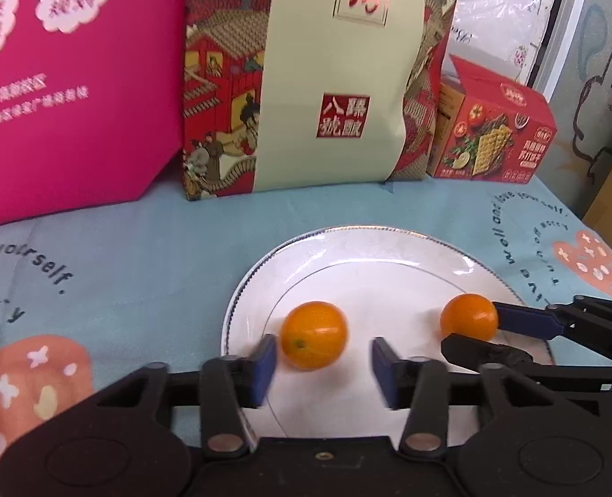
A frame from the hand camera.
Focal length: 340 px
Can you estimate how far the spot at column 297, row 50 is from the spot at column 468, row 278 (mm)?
210 mm
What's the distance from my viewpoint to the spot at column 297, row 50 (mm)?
213 mm
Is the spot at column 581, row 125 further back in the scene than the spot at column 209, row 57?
Yes
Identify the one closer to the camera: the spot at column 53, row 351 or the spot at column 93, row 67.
The spot at column 53, row 351
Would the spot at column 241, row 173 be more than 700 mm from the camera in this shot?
No
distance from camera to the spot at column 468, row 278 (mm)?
230 mm
